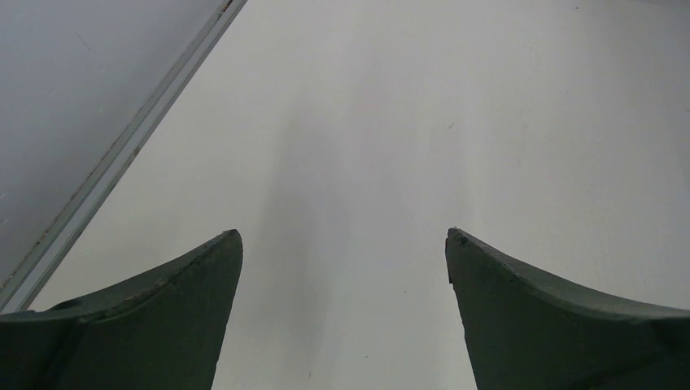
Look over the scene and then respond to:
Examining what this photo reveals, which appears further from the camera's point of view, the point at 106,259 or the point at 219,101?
the point at 219,101

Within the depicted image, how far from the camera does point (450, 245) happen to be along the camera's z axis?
0.473ft

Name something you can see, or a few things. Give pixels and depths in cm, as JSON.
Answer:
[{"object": "rail", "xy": [123, 154], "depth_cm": 31.1}]

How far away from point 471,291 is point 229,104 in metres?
0.27

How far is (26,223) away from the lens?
276 millimetres

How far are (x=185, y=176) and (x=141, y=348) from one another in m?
0.22

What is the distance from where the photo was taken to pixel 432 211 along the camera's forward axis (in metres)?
0.25

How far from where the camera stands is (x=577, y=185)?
0.869 feet

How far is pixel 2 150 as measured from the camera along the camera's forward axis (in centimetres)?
25.1

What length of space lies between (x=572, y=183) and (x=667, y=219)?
0.218 feet

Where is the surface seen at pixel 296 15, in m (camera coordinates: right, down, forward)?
(-0.055, -0.199, 0.382)

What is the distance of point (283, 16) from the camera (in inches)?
15.07

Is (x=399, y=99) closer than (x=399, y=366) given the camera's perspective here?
No

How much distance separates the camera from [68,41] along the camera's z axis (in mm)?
278

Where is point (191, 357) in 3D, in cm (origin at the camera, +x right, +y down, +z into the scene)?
(-4.4, 4.6, 9.8)

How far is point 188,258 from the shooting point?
106 millimetres

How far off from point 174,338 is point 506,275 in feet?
0.29

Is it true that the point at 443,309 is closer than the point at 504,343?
No
